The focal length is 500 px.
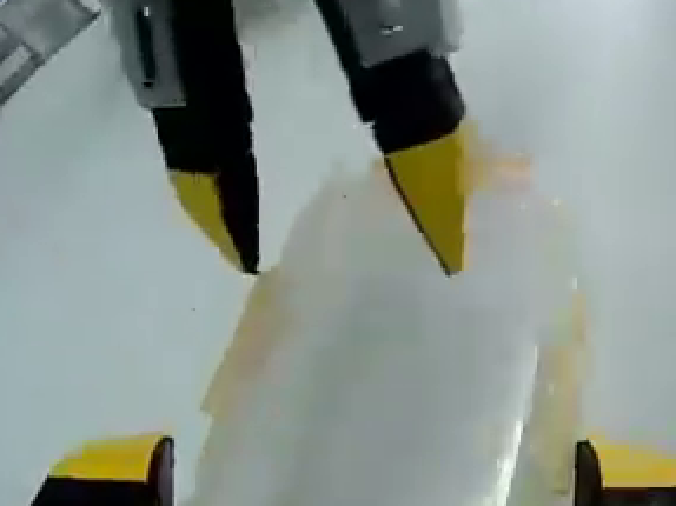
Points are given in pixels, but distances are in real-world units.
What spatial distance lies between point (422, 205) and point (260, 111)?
307 mm

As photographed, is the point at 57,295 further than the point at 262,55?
No

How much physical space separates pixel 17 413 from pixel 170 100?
0.294 metres

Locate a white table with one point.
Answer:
(667, 102)

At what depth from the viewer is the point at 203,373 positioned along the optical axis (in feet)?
0.879

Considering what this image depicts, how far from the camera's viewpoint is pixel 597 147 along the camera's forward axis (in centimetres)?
26.2

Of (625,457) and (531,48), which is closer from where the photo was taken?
(625,457)

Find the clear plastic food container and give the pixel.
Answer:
(385, 408)

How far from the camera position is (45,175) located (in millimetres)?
530

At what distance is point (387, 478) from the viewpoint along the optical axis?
0.191 m

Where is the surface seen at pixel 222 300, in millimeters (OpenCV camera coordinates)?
(-70, 29, 296)

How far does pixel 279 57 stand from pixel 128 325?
0.988ft

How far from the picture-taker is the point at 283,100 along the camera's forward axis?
1.355ft

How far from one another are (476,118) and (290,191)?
0.134 m

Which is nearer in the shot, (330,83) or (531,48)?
(531,48)

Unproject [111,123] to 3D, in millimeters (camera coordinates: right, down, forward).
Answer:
(-271, -147, 534)

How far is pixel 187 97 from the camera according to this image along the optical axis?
0.485 feet

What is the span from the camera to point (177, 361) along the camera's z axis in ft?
0.916

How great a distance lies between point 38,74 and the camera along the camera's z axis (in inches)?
36.09
